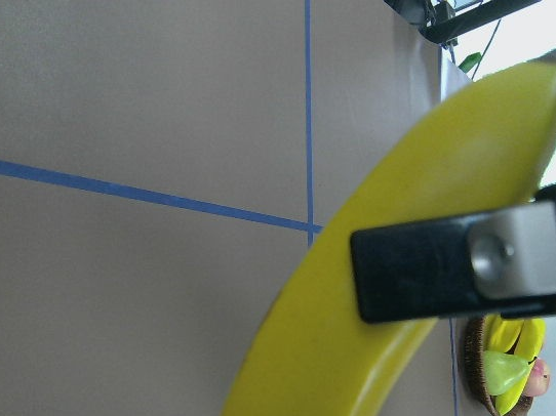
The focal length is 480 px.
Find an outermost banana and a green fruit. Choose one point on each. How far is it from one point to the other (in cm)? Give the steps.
Outermost banana: at (320, 371), depth ≈ 10.4 cm
Green fruit: at (505, 369), depth ≈ 82.9 cm
Difference in the image plane ≈ 48.9 cm
Depth difference = 82.9 - 10.4 = 72.5 cm
Total distance = sqrt(difference in the image plane^2 + depth difference^2) = sqrt(48.9^2 + 72.5^2) = 87.4 cm
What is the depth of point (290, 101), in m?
0.574
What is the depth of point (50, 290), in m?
0.351
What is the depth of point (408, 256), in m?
0.102
